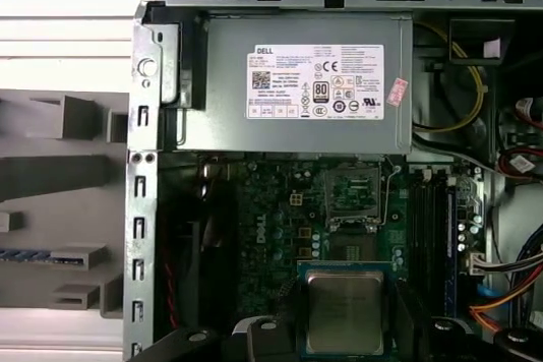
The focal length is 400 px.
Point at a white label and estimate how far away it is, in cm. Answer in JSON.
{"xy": [297, 81], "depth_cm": 22.8}
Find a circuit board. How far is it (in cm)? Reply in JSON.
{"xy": [319, 209], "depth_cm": 36.7}
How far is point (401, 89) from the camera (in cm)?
22.7
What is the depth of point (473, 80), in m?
0.378
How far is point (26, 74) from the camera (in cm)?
39.6
